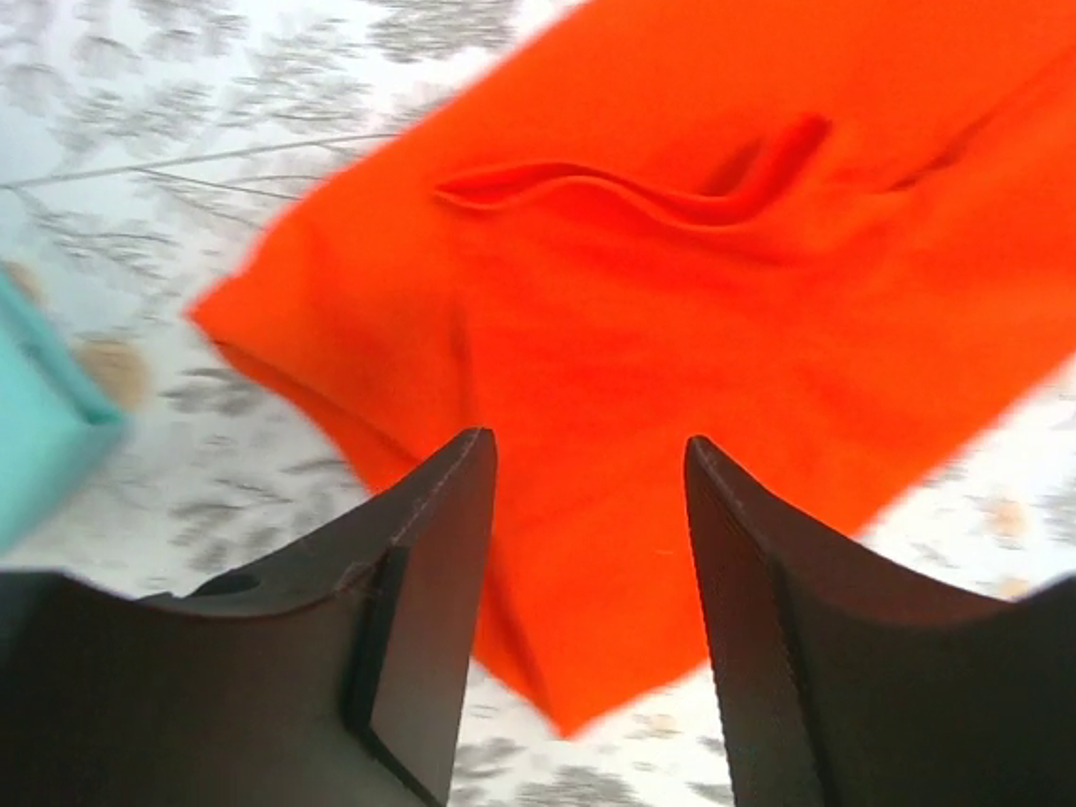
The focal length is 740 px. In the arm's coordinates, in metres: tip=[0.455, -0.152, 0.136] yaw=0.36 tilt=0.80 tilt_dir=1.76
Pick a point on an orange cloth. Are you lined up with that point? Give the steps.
Orange cloth: at (817, 188)
Spot straight below the gripper: (532, 384)
Error right in the picture: about 0.087 m
Error up in the picture: about 0.064 m
Picture right, in the arm's axes = (cos(yaw), sin(yaw)) = (cos(0.36), sin(0.36)) = (0.936, 0.352)
Picture up, in the arm's axes = (-sin(yaw), cos(yaw)) = (-0.352, 0.936)
Move = error right * picture right + error up * picture up = 0.087 * (0.936, 0.352) + 0.064 * (-0.352, 0.936) = (0.059, 0.091) m
Target = tip + move = (0.455, -0.152) + (0.059, 0.091) = (0.514, -0.061) m
Length of the move = sqrt(0.059^2 + 0.091^2) = 0.108 m
Lined up (within 0.02 m)? 0.108 >= 0.02, so no
